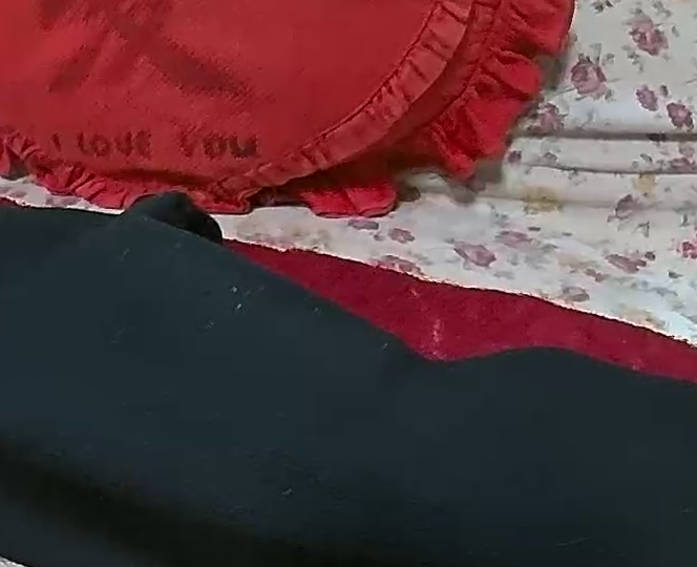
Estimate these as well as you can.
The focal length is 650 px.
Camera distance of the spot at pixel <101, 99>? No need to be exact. 0.35 metres.
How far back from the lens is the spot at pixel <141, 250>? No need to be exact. 0.22 metres.
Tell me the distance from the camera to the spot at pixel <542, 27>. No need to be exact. 0.36 metres.
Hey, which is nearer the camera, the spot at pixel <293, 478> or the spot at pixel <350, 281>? The spot at pixel <293, 478>.
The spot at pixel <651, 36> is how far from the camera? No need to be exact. 0.40 metres.
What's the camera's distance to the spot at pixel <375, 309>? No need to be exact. 0.28 metres.
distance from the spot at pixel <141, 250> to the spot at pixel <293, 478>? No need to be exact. 0.10 metres.
